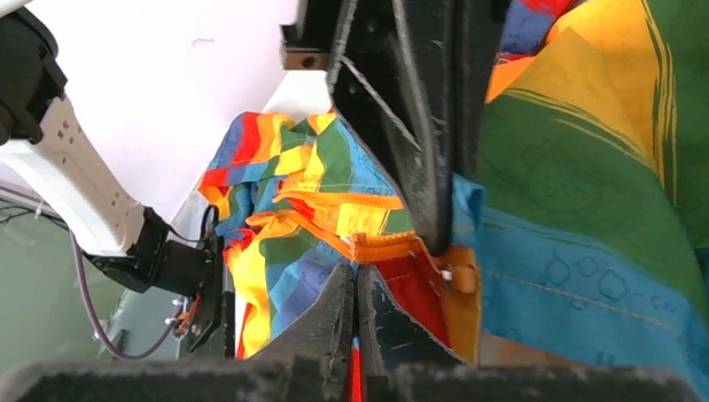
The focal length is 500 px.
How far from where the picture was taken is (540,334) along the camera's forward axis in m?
0.162

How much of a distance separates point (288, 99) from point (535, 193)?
556 mm

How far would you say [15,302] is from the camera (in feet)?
3.190

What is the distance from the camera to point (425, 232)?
0.555 feet

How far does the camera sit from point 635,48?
25.2 cm

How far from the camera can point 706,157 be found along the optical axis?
0.204 metres

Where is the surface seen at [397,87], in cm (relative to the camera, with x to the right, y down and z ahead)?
(1.6, -4.1, 17.9)

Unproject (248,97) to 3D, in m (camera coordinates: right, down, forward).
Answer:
(-0.179, -0.175, 0.840)

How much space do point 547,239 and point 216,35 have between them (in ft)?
2.324

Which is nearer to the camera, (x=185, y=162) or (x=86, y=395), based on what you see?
(x=86, y=395)

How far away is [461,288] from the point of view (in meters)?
0.161

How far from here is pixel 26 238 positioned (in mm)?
888

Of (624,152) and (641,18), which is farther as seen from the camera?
(641,18)

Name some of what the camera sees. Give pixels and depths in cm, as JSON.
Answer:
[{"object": "orange zipper strip", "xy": [383, 247], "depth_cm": 16.9}, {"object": "jacket", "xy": [647, 109], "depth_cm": 23.6}]

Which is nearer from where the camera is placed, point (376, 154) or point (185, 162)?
point (376, 154)

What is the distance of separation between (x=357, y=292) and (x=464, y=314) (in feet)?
0.185

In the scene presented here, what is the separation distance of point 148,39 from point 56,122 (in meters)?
0.400

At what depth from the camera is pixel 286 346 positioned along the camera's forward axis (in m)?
0.085
